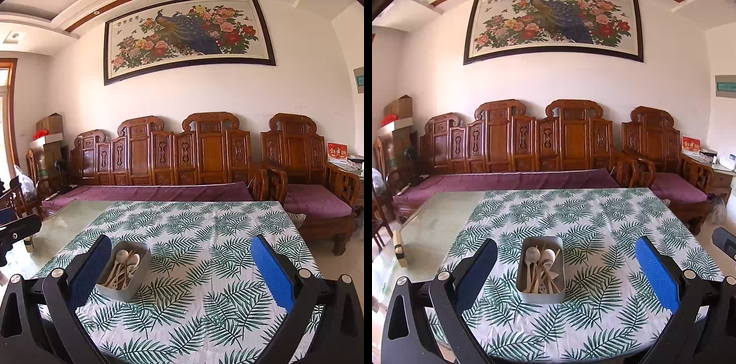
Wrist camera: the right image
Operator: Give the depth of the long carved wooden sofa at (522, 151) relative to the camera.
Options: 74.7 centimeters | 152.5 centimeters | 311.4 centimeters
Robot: 152.5 centimeters
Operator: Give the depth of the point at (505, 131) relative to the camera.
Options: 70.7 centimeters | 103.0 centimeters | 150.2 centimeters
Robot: 150.2 centimeters
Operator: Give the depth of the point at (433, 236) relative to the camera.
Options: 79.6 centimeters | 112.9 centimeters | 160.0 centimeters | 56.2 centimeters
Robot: 56.2 centimeters
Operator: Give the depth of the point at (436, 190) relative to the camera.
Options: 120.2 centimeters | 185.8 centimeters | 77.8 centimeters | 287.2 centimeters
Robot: 120.2 centimeters
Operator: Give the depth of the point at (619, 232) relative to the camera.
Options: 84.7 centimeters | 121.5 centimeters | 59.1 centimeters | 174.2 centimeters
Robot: 59.1 centimeters
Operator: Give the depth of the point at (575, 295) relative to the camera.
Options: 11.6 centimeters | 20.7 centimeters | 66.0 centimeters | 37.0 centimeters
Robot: 37.0 centimeters
